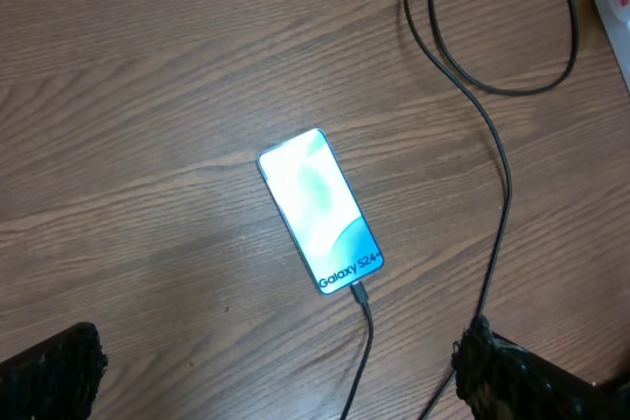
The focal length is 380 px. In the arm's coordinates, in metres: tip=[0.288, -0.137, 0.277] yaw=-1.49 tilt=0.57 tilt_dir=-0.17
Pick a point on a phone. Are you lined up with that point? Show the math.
Phone: at (300, 168)
Where the gripper would land: (240, 269)
Gap right in the image ≈ 0.058 m
Gap up in the image ≈ 0.102 m
Image right, in the arm's axes = (cos(yaw), sin(yaw)) = (cos(-1.49), sin(-1.49)) = (0.081, -0.997)
Image up, in the arm's axes = (-sin(yaw), cos(yaw)) = (0.997, 0.081)
Move = gap right × image right + gap up × image up = 0.058 × (0.081, -0.997) + 0.102 × (0.997, 0.081) = (0.106, -0.050) m
New position = tip + move = (0.288, -0.137) + (0.106, -0.050) = (0.394, -0.187) m
Distance to move = √(0.106² + (-0.050)²) = 0.117 m
Lined up (within 0.02 m)? 0.117 ≥ 0.02, so no
